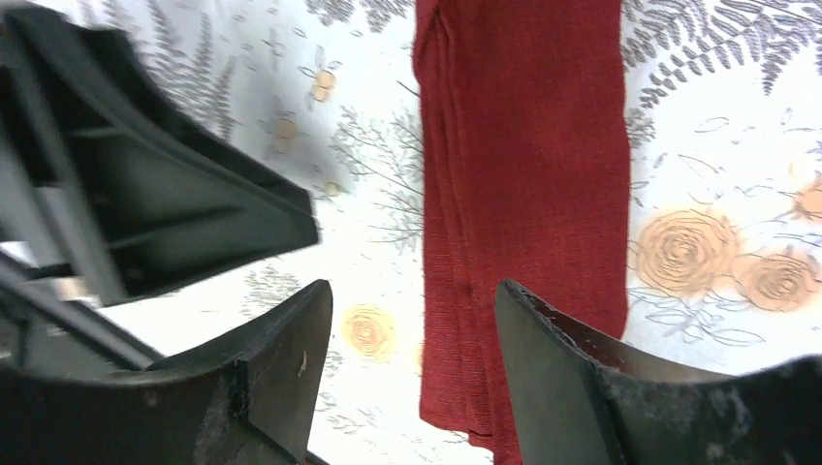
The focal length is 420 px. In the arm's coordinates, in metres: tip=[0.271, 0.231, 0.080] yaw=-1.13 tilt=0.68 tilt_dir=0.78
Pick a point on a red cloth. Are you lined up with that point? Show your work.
Red cloth: pixel (518, 60)
Spot straight below the gripper: (447, 245)
Gap right in the image ≈ 0.030 m
Gap up in the image ≈ 0.083 m
Image right, in the arm's axes = (cos(yaw), sin(yaw)) = (cos(-1.13), sin(-1.13)) = (0.427, -0.904)
Image up, in the arm's axes = (-sin(yaw), cos(yaw)) = (0.904, 0.427)
Move = gap right * image right + gap up * image up = 0.030 * (0.427, -0.904) + 0.083 * (0.904, 0.427) = (0.088, 0.008) m
Goal = tip + move = (0.271, 0.231) + (0.088, 0.008) = (0.359, 0.239) m
Length of the move = sqrt(0.088^2 + 0.008^2) = 0.088 m
Lined up (within 0.02 m)? 0.088 >= 0.02, so no
